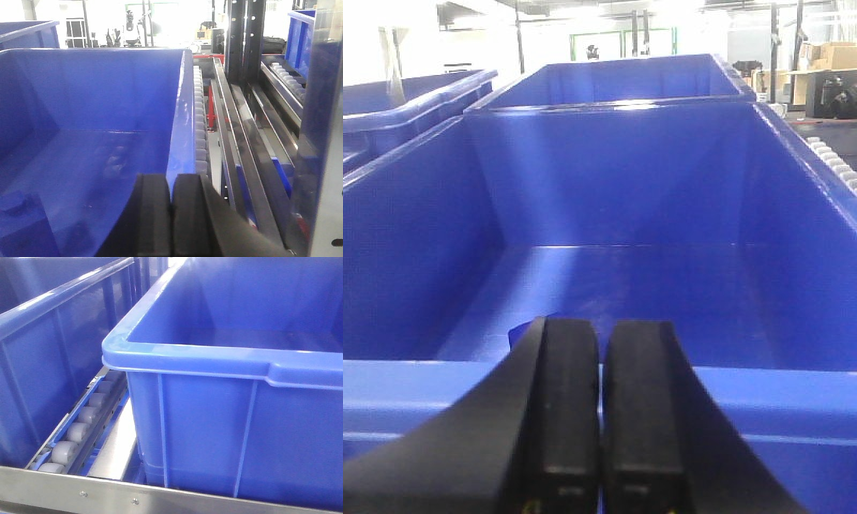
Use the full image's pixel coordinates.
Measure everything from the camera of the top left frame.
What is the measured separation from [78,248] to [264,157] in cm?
29.8

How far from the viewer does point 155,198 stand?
94 mm

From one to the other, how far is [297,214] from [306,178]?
57mm

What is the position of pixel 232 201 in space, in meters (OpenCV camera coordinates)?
(0.087, 0.118, 0.379)

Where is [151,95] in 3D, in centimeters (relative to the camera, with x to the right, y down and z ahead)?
(-3.8, -4.6, 50.2)

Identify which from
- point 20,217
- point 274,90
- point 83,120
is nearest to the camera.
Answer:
point 20,217

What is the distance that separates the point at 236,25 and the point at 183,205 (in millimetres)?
771

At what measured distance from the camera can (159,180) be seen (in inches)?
4.08

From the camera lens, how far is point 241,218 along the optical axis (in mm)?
83

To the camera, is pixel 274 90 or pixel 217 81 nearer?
pixel 274 90

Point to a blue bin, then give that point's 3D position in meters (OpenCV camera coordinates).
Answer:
(185, 123), at (0.013, 0.004, 0.230)

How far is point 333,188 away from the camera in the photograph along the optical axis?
0.729 feet

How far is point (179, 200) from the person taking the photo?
0.307ft

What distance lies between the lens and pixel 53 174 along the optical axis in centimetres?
43.2

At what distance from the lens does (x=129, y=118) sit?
0.527 metres

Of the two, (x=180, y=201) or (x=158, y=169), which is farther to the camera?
(x=158, y=169)

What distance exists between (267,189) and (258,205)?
37 mm

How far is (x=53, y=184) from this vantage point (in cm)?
40.9
